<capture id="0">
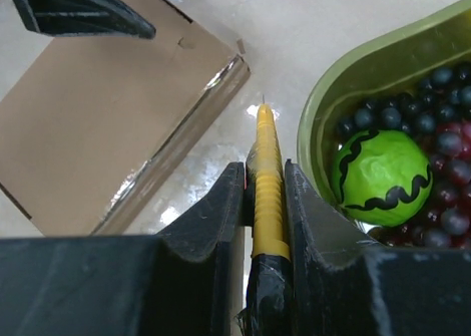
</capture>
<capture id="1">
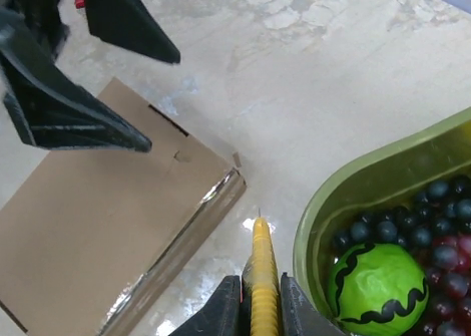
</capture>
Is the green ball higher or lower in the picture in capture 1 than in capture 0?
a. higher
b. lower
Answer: b
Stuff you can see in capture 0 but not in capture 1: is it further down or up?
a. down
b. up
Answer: a
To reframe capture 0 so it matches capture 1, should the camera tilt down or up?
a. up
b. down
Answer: a
